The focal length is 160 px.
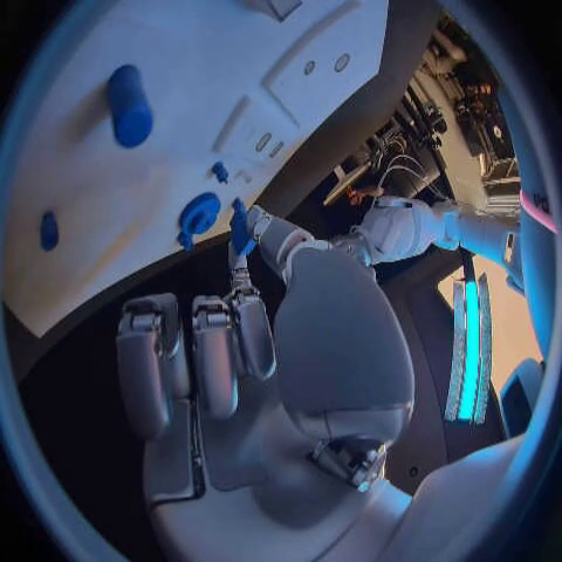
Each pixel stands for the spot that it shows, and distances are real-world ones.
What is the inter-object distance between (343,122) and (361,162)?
1455 millimetres

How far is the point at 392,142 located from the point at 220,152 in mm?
1475

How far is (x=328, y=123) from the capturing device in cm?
22.0

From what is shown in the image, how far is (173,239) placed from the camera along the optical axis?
0.661 ft

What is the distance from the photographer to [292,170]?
31.5 cm

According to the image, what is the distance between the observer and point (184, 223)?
0.17m

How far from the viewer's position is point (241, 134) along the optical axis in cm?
12.8

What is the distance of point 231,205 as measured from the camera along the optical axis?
262 millimetres

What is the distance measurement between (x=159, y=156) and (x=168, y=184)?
1.30 inches

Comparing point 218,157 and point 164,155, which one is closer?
point 164,155

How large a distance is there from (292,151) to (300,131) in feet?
0.15

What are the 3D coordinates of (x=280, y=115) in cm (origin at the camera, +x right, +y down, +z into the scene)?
(0.4, -14.8, 14.0)

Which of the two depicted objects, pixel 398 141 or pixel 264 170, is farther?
pixel 398 141

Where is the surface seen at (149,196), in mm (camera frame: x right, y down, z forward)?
(-118, -63, 110)

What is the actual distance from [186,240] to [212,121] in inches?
5.68

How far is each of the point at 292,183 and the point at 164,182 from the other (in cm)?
33.7

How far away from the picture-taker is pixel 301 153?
27.2 cm

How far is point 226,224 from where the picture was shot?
1.030 ft

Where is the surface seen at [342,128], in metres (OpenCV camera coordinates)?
(0.143, -0.267, 0.266)

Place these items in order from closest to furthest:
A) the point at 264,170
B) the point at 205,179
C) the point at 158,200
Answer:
the point at 158,200 < the point at 205,179 < the point at 264,170

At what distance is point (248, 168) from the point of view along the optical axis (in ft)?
0.66

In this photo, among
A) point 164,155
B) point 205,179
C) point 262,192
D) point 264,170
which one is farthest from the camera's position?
point 262,192

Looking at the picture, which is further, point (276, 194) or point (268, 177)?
point (276, 194)
